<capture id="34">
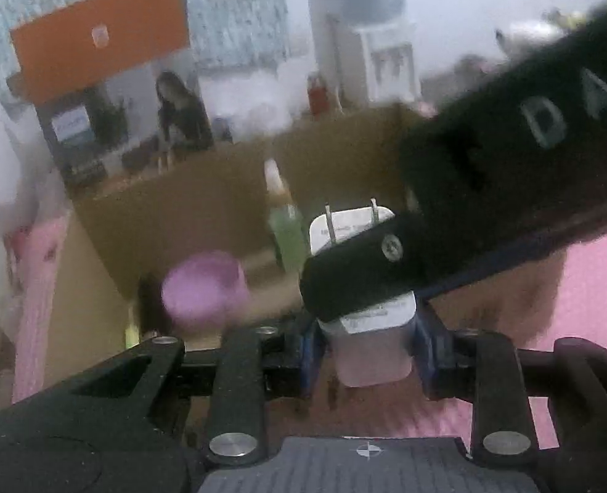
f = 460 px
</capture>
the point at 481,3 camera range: 73.3in
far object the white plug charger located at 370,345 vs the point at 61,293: the point at 61,293
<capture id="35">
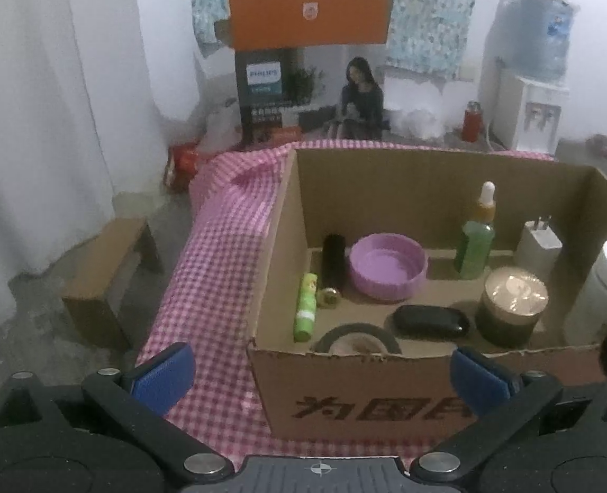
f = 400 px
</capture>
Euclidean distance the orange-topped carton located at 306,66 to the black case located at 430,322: 36.9in
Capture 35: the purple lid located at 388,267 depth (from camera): 14.1in
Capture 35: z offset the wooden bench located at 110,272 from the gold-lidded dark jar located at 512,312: 21.8in
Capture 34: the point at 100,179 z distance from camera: 44.1in
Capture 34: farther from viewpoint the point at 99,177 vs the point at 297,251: the point at 99,177
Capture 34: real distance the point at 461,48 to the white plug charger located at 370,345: 86.7in
